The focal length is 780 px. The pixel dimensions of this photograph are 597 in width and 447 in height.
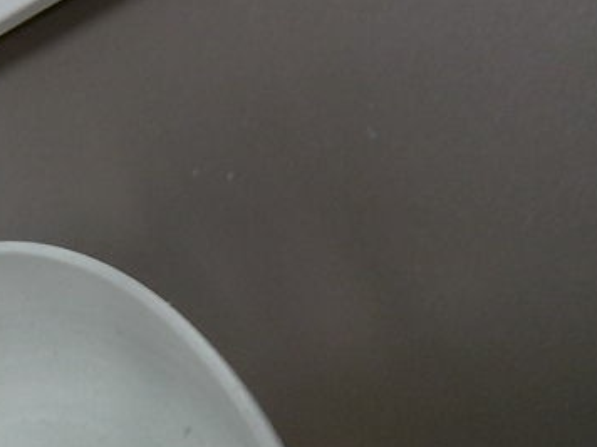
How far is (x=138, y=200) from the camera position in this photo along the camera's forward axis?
287 millimetres

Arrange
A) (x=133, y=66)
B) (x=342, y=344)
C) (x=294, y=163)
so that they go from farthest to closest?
1. (x=133, y=66)
2. (x=294, y=163)
3. (x=342, y=344)

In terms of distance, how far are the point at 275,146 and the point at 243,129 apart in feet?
0.049

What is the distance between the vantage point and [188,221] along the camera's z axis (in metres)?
0.276

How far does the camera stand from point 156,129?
0.291m

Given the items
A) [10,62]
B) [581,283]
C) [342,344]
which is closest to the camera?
[581,283]

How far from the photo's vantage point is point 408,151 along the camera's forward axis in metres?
0.250

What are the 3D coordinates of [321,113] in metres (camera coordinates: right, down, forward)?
(0.008, -0.037, 0.266)

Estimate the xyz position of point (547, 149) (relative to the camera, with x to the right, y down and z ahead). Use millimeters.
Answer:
(73, -22, 233)

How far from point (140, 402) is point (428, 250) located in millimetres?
99

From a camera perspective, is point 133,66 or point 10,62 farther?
point 10,62

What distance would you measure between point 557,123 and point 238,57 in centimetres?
11.4

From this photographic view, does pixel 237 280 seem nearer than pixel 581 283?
No

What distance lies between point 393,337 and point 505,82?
8.6 centimetres

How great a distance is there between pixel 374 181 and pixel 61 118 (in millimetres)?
137

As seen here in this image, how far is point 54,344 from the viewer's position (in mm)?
232

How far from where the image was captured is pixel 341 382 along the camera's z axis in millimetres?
240

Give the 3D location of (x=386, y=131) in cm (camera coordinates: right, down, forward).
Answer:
(2.8, -3.0, 25.5)

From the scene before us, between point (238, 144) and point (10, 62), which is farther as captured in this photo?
point (10, 62)

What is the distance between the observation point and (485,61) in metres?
0.247

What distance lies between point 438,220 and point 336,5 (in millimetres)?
87

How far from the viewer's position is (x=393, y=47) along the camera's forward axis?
0.261m

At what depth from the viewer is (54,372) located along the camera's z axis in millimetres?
230
